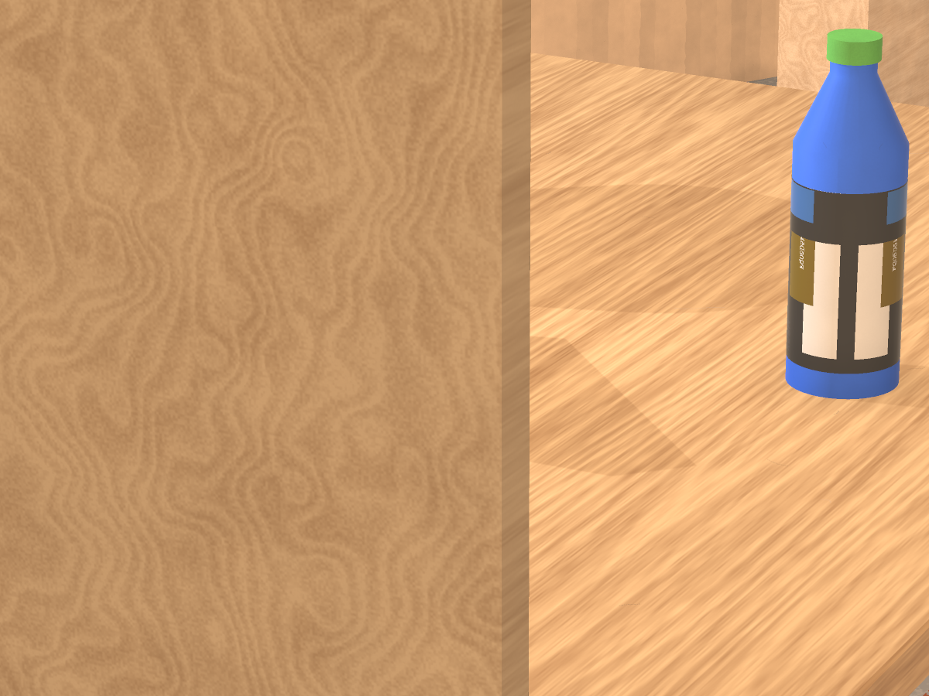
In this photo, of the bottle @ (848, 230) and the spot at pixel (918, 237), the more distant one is the spot at pixel (918, 237).
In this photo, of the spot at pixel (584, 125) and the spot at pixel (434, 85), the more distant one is the spot at pixel (584, 125).
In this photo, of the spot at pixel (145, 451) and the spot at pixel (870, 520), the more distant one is the spot at pixel (870, 520).
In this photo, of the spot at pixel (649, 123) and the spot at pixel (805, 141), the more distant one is the spot at pixel (649, 123).
